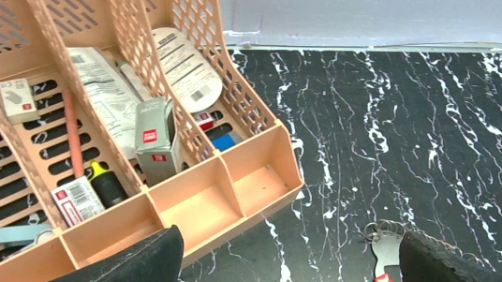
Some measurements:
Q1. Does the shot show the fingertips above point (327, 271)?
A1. Yes.

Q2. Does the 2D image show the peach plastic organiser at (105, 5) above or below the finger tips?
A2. Above.

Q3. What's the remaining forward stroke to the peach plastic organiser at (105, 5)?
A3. About 37.2 cm.

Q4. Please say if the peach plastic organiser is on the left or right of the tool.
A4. Left.

